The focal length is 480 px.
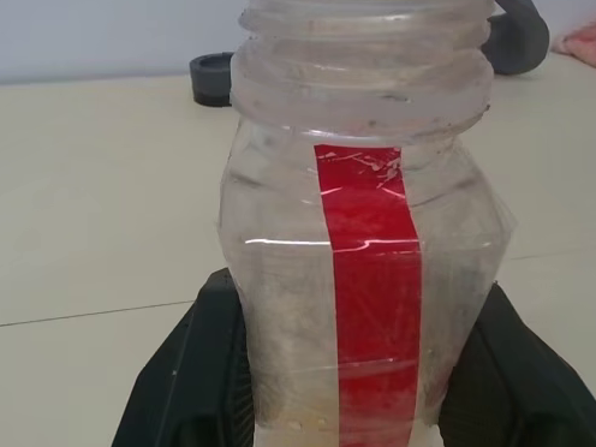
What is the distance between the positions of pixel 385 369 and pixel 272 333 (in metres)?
0.017

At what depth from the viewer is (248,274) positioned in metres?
0.066

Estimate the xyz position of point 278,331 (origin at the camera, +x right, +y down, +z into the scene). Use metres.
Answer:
(-0.003, 0.015, 0.066)

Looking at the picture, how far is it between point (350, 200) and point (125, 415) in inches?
1.60

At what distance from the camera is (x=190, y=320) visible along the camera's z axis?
7.0 cm

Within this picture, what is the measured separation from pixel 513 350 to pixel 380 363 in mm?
18

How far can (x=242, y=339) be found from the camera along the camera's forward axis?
69mm

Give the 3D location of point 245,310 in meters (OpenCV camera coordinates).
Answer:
(-0.008, 0.013, 0.069)

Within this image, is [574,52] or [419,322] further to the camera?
[574,52]

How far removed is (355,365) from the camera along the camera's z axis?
66 mm

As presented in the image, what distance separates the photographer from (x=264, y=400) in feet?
0.236

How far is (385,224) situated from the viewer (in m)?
0.062

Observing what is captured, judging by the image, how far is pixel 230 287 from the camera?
2.93 inches

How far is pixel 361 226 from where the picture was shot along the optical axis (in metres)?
0.061

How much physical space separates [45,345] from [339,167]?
7.98 inches

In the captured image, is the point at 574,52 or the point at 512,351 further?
the point at 574,52

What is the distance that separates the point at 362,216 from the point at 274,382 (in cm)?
2.8

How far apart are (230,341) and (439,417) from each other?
0.121ft

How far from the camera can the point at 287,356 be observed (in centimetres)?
6.7

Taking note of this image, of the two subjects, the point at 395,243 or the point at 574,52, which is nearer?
the point at 395,243

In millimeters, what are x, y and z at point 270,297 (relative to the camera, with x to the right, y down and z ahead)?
(-4, 10, 65)
